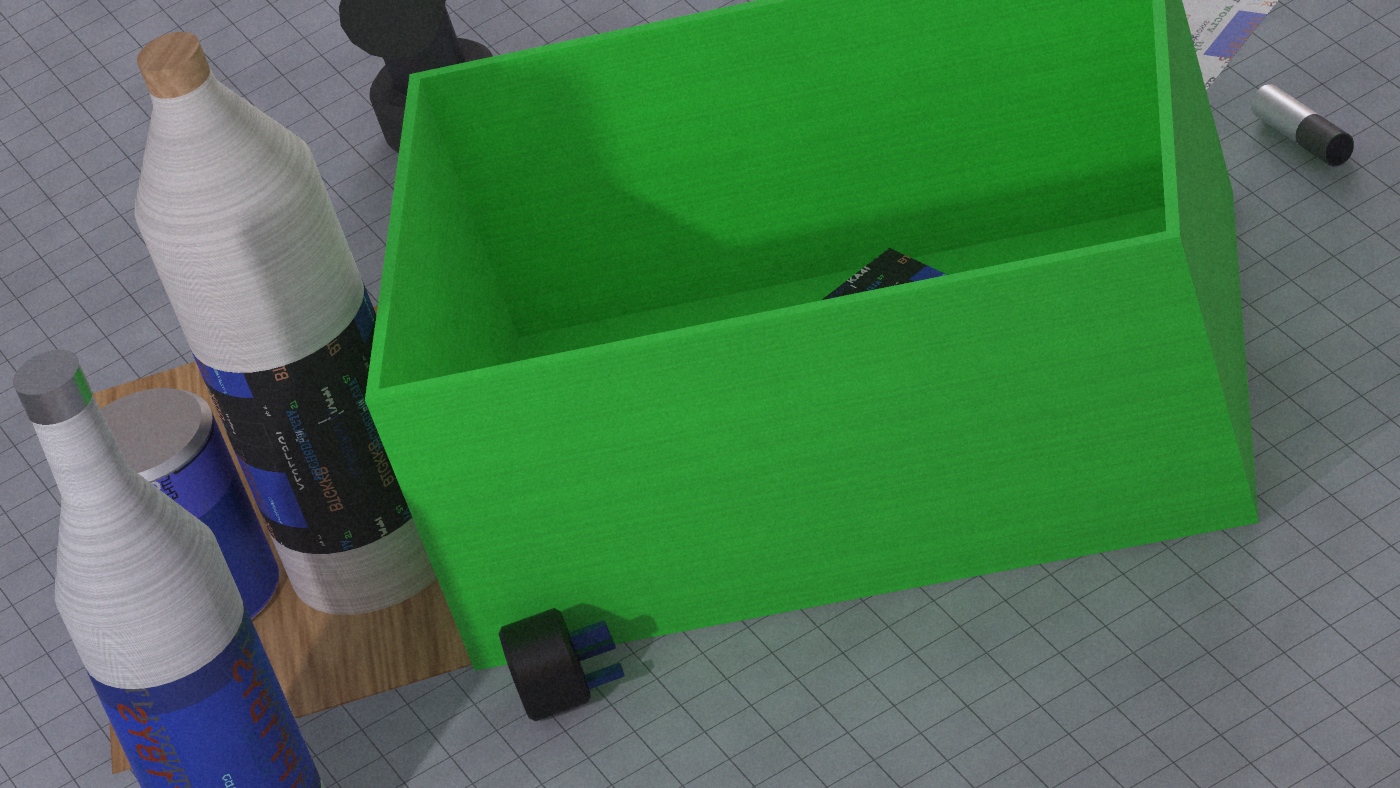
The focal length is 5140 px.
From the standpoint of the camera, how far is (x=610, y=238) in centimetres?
260.6

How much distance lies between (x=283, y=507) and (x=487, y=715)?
149 millimetres

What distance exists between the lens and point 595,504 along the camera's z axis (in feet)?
7.824

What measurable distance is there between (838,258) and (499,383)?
12.53 inches

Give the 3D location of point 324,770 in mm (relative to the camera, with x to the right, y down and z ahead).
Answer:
(-177, 178, 2426)

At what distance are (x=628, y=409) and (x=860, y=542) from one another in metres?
0.132

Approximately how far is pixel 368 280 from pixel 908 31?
36.8cm

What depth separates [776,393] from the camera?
234.0 cm

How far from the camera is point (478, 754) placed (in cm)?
240.4

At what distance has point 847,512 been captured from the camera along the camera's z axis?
238.3 centimetres

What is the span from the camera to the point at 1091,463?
92.89 inches

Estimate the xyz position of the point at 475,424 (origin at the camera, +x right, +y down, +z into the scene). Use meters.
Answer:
(-0.103, 0.014, 2.358)

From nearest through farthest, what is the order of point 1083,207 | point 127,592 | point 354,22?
1. point 127,592
2. point 1083,207
3. point 354,22

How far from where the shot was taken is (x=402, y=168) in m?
2.491

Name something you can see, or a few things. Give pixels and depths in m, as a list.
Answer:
- bottle (156, 609): 2.242 m
- plug (555, 662): 2.384 m

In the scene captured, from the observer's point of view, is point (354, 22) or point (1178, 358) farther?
point (354, 22)

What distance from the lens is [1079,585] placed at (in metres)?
2.380
